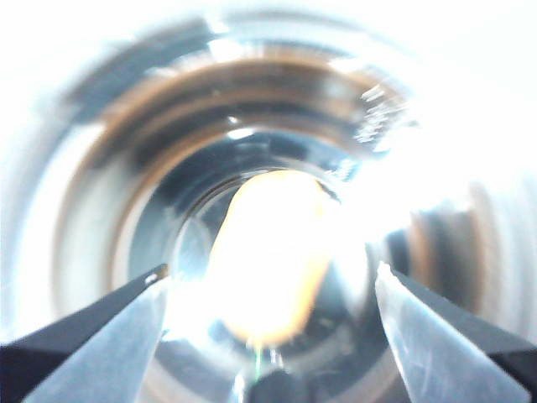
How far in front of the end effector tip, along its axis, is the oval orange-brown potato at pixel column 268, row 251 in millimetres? 52mm.
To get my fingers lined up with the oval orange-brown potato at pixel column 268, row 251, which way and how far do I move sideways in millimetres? 3mm left.
